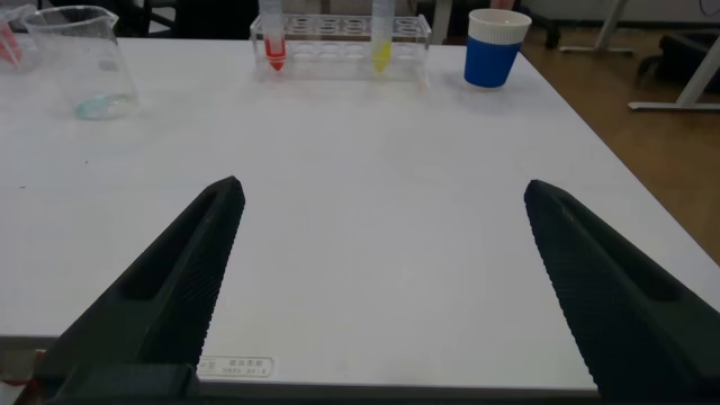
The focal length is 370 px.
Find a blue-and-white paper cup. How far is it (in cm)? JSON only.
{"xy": [498, 26], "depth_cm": 44.2}
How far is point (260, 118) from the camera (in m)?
0.443
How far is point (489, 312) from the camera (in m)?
0.254
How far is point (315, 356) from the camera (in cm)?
22.8
